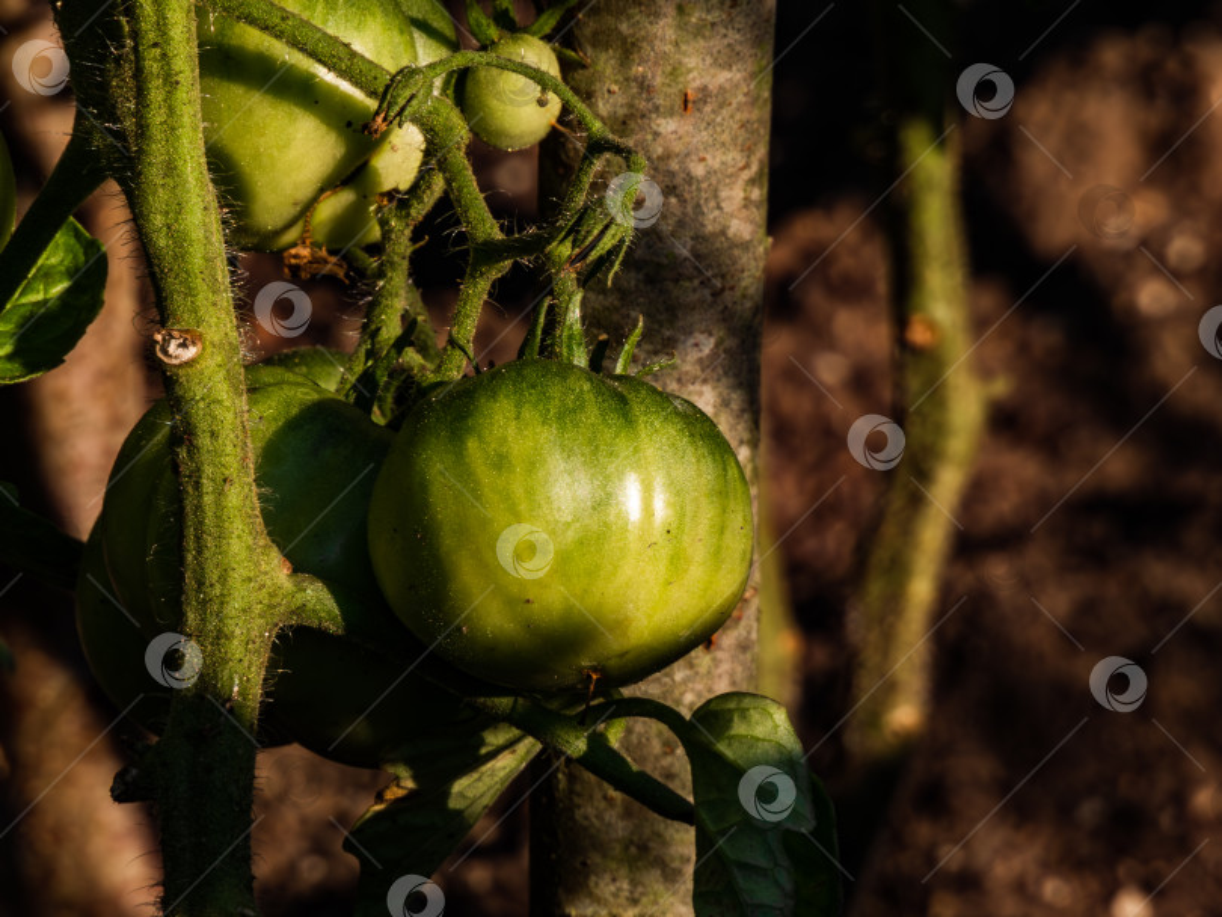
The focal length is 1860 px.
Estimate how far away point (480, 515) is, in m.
0.328
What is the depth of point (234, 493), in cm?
31.6
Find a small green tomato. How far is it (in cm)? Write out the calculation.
Position in the image: (512, 95)
Opposite edges: (495, 145), (531, 35)
Span in pixels = √((531 − 495)² + (145 − 35)²) = 116 px
Physical span ≈ 2.3 cm
Distance = focal length × physical span ÷ span in pixels = 1860 × 2.3 ÷ 116 = 36.9 cm
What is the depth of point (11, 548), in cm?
37.2
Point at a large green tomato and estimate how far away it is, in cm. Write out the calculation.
Position in the image: (310, 536)
Opposite edges: (147, 415), (409, 762)
Span in pixels = √((409 − 147)² + (762 − 415)²) = 435 px
Physical span ≈ 8.3 cm
Distance = focal length × physical span ÷ span in pixels = 1860 × 8.3 ÷ 435 = 35.5 cm
